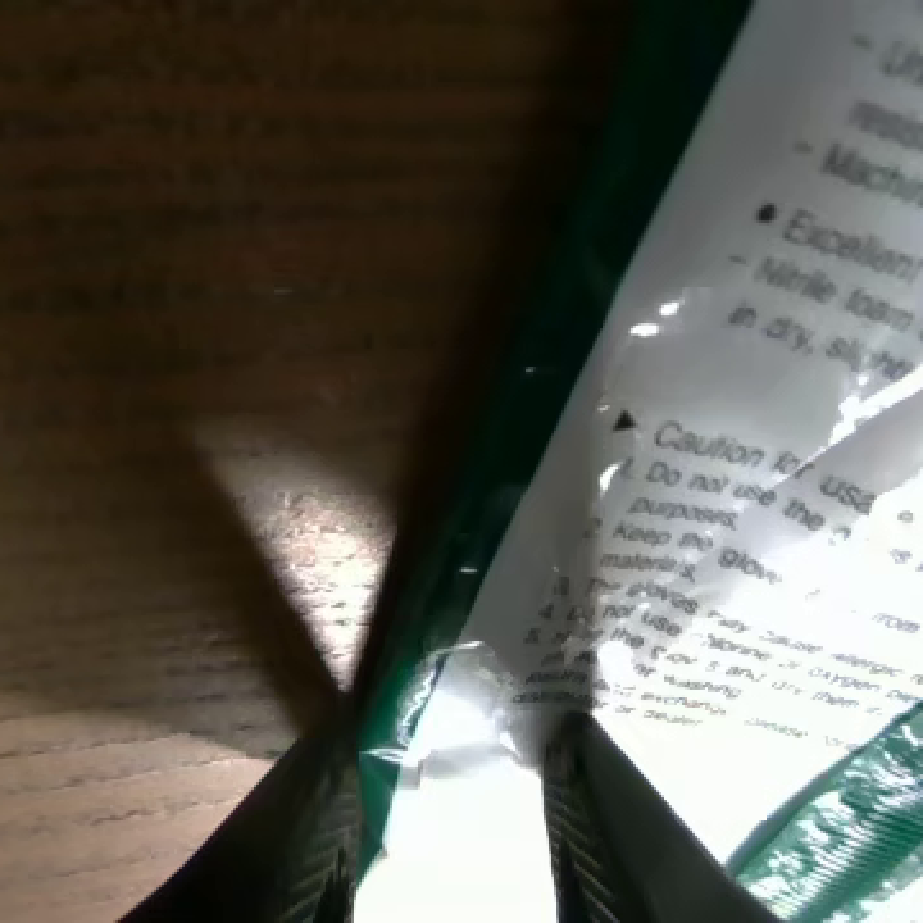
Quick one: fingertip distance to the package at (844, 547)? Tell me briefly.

Right now, the package at (844, 547) is 5.0 cm from the gripper tips.

